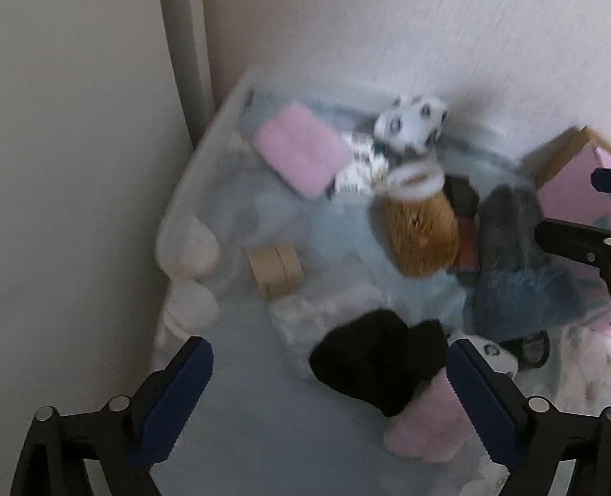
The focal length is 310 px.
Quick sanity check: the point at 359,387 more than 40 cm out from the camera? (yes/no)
No

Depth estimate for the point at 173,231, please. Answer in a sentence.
In camera coordinates, the point at 173,231 has a depth of 20.5 cm.

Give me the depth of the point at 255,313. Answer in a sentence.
The distance from the camera to the point at 255,313 is 21.4 cm.

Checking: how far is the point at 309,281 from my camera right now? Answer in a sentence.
From the viewpoint of this photo, the point at 309,281 is 22.5 cm away.

